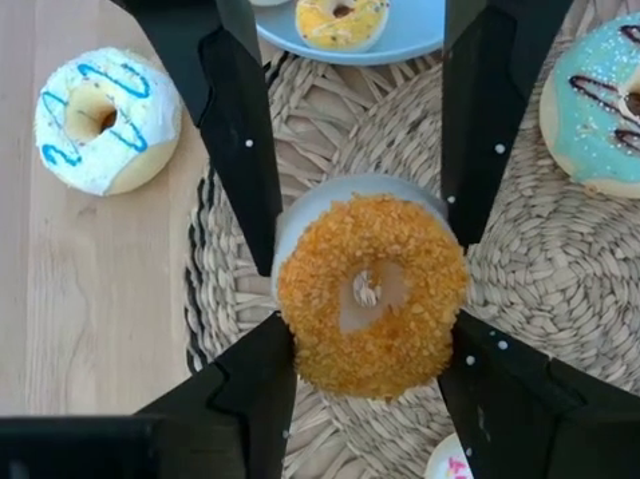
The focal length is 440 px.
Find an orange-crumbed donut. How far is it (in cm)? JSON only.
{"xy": [367, 363], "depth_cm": 8.8}
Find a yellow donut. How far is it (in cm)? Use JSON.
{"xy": [340, 23], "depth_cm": 21.2}
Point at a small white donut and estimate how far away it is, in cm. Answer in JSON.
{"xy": [109, 106], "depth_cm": 24.0}
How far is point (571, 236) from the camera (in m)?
0.201
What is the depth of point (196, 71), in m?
0.087
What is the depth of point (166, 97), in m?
0.233
